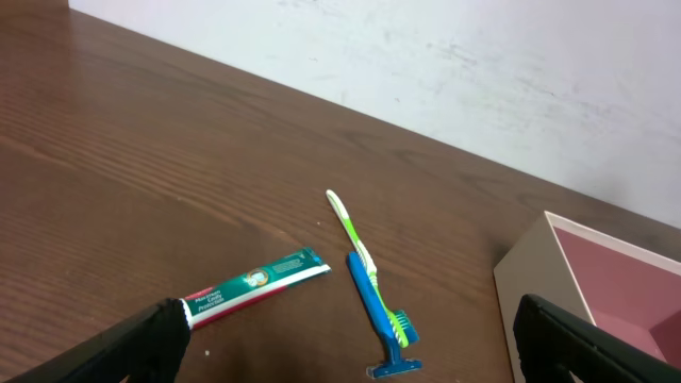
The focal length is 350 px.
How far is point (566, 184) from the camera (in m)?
0.622
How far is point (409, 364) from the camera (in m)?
0.254
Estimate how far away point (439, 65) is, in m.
0.541
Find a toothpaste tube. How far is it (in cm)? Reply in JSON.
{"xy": [220, 299], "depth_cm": 23.6}
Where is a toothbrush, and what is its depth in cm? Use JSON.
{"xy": [402, 329], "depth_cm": 27.2}
